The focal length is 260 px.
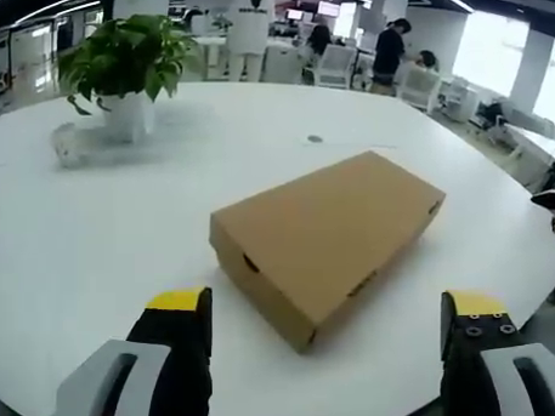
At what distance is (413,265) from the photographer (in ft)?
1.114

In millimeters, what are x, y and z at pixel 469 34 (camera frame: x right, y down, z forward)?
(4010, -3751, 3444)

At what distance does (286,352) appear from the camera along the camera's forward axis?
241 millimetres

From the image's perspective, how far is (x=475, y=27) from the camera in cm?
323.2

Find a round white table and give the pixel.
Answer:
(30,244)

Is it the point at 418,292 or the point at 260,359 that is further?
the point at 418,292

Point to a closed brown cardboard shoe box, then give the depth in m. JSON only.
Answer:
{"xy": [328, 238], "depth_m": 0.252}

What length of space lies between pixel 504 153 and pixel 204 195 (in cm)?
475.9

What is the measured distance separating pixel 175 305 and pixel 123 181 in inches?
16.82

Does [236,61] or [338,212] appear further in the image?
[236,61]

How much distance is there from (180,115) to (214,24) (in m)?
5.295

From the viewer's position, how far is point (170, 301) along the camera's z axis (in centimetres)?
10.1

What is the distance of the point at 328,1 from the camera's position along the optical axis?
102.61 inches

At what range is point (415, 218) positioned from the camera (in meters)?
0.282

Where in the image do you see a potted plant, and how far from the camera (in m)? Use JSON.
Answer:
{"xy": [122, 68], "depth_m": 0.399}

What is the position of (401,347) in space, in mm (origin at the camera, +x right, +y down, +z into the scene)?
(134, 166, 242)

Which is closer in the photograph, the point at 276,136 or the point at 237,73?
the point at 276,136

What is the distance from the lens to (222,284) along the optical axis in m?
0.301

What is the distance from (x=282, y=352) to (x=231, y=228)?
13.9cm

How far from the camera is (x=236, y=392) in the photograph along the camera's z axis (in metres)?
0.203
